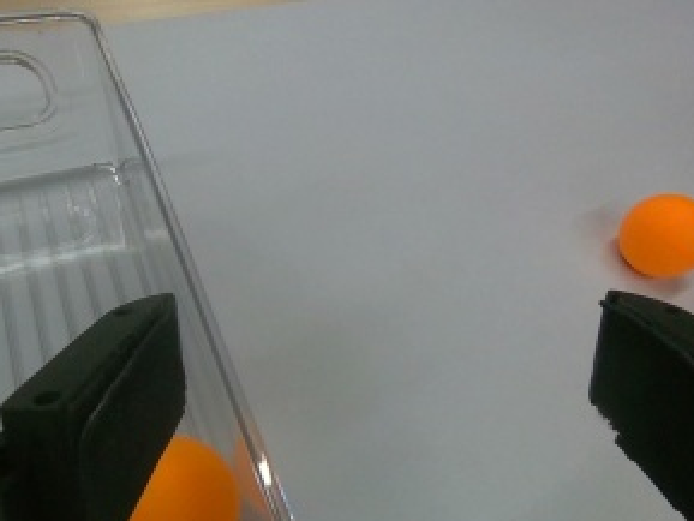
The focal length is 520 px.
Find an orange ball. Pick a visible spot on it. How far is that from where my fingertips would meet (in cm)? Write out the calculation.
Where the fingertips would meet: pixel (381, 323), depth ≈ 11.4 cm
Orange ball: pixel (666, 231), depth ≈ 23.6 cm
Forward = object depth - fingertip depth = 23.6 - 11.4 = 12.2 cm
Right of the fingertips ≈ 14.0 cm
Down from the fingertips ≈ -3.3 cm
Distance = √(forward² + right² + down²) = √(12.2² + 14.0² + (-3.3)²) = 18.9 cm
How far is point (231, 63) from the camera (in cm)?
30.1
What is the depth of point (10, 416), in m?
0.063
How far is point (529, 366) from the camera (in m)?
0.220
